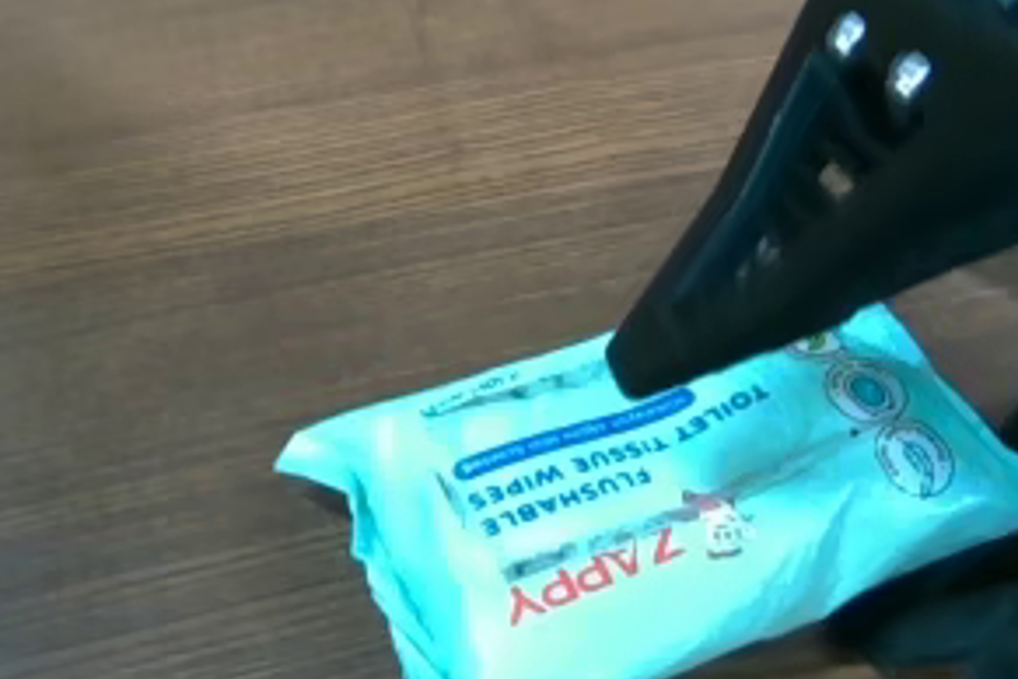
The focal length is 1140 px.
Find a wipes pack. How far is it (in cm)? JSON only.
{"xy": [606, 537], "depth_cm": 20.0}
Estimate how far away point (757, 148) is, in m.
0.188
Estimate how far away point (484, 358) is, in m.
0.270
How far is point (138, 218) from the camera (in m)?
0.308
